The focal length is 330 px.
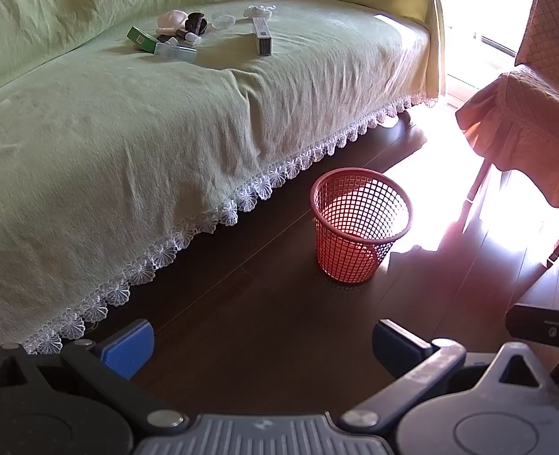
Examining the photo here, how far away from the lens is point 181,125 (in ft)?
1.452

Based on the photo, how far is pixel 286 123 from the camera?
23.94 inches

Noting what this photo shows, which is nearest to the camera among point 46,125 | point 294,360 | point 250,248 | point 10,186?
point 10,186

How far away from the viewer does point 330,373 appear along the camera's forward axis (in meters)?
0.577

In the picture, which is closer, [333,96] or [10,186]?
[10,186]

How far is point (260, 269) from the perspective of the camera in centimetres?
73.3

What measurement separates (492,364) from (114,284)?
1.512ft

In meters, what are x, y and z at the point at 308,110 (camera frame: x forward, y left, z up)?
(0.638, -0.059, 0.234)

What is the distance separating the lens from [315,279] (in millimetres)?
722

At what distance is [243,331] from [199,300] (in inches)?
4.56

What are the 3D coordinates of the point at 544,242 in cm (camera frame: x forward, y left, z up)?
(76.1, -78.8, -2.7)

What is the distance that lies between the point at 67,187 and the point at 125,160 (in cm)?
8.5

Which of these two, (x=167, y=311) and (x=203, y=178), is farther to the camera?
(x=167, y=311)

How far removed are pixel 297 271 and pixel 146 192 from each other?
15.89 inches

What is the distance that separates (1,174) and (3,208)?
0.078 meters

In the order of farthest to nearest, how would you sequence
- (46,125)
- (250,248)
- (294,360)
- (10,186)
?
1. (250,248)
2. (294,360)
3. (46,125)
4. (10,186)

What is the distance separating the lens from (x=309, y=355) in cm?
60.4

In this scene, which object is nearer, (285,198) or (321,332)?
(321,332)

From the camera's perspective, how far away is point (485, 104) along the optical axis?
2.330 feet

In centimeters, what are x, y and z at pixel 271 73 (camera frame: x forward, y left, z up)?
(54.2, 1.2, 27.0)

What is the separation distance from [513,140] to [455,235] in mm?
315

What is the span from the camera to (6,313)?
0.945ft

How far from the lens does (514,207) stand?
86.7cm
